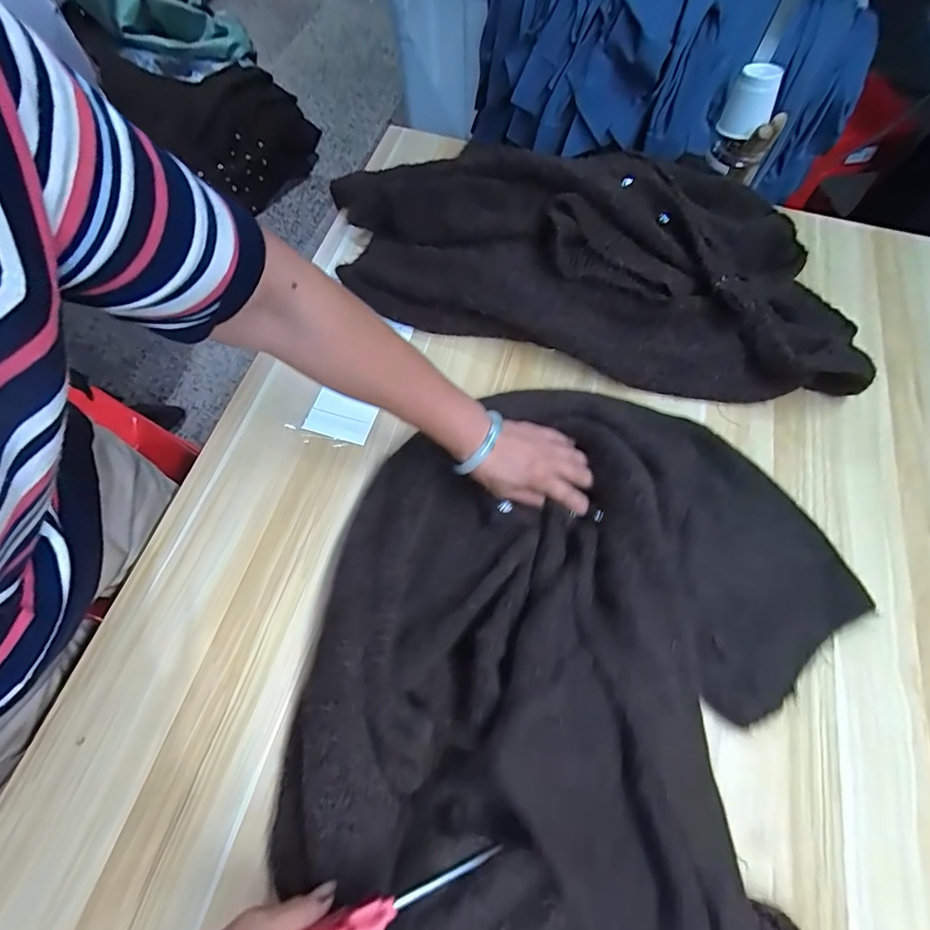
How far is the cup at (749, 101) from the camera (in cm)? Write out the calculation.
Edges: (767, 63), (735, 140)
True size ≈ 10.9 cm
Apparent size = √((767 - 735)² + (140 - 63)²) = 83 px
Focal length ≈ 480 px
Distance = focal length × true size / apparent size = 480 × 10.9 / 83 = 63.0 cm
